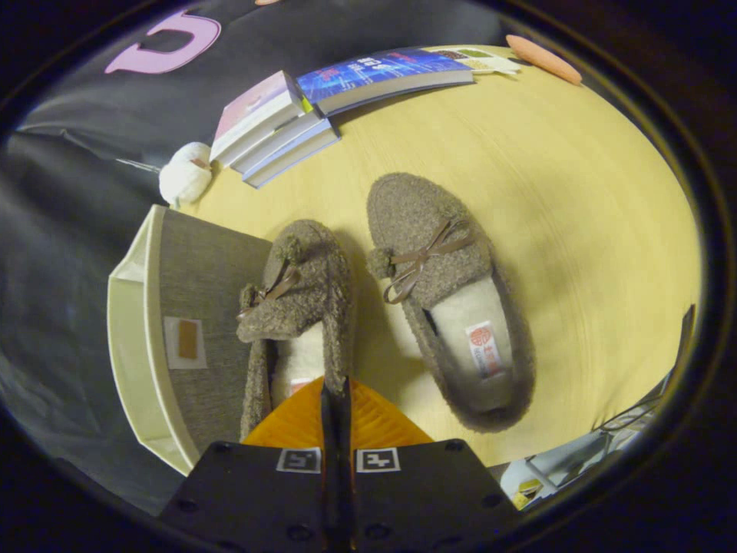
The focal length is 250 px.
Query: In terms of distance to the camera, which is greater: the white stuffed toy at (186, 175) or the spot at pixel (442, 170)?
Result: the white stuffed toy at (186, 175)
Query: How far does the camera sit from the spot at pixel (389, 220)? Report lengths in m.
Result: 0.194 meters
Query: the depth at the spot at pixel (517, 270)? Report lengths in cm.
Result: 20.2 centimeters
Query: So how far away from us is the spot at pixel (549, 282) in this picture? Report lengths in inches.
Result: 7.4 inches
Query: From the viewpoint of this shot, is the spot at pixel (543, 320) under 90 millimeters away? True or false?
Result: false
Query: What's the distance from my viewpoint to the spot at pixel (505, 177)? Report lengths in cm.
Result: 21.3 centimeters
